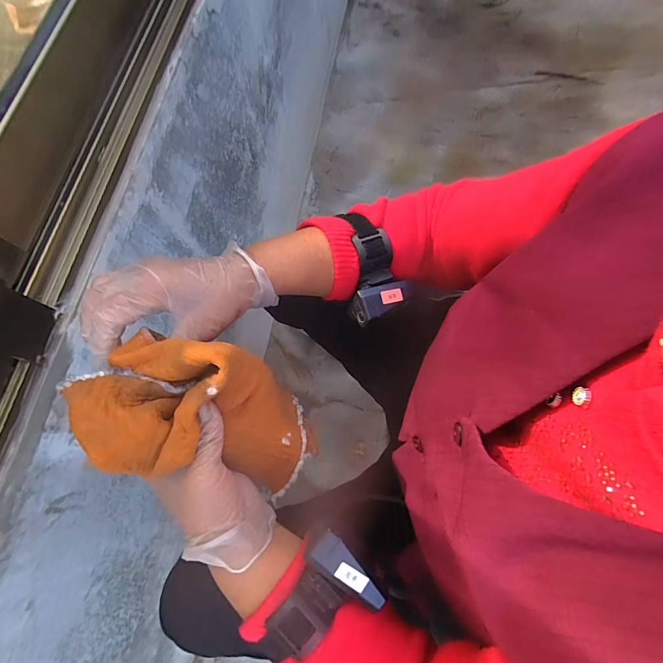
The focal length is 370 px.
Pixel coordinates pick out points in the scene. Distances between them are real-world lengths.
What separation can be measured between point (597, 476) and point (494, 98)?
4.398ft

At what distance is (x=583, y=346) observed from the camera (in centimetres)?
18.2

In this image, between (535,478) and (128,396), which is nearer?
(535,478)

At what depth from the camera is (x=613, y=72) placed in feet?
3.699

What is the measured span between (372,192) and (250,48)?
54.3 centimetres

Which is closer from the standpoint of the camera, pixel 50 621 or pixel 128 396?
pixel 128 396

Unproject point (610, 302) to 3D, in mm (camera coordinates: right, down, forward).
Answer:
(135, -14, 178)

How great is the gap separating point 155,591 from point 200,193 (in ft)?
1.968

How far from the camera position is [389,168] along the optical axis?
1.086 meters

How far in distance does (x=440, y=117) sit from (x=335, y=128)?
1.079 ft

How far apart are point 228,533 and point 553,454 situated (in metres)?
0.223

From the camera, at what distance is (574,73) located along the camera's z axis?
1.157 metres

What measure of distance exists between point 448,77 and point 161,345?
1.311 meters

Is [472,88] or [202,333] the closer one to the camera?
[202,333]

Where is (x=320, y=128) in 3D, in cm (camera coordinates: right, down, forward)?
(-3.5, -61.2, 111.0)

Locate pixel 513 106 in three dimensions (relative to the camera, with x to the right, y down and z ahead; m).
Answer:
(0.579, -0.715, 1.167)

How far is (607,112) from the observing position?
1099 millimetres

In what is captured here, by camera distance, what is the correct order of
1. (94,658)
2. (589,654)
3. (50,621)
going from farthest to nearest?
(94,658) → (50,621) → (589,654)

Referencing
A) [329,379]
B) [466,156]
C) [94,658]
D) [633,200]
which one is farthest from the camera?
[466,156]

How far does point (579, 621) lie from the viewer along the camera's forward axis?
15.1 cm

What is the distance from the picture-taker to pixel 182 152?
47.8cm

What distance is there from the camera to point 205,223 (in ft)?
1.842

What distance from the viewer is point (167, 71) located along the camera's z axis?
1.423 ft
